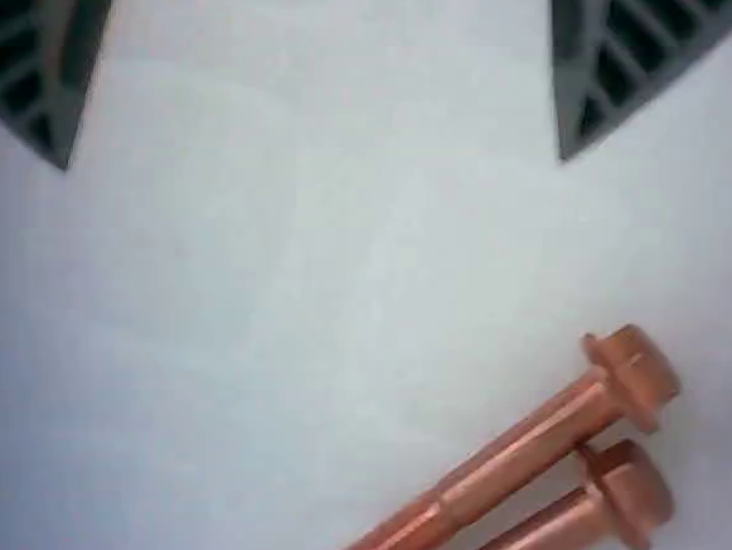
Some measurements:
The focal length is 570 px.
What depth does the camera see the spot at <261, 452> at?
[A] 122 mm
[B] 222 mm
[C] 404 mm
B
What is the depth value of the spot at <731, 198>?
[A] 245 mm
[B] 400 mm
A
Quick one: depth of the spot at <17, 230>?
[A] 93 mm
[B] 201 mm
B
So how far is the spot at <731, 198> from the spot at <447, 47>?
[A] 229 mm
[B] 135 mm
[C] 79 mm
B
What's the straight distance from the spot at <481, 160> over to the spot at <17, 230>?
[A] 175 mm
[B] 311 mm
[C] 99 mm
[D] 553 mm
A
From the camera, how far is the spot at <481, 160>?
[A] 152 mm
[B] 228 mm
B
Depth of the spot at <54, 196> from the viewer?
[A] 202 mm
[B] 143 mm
A
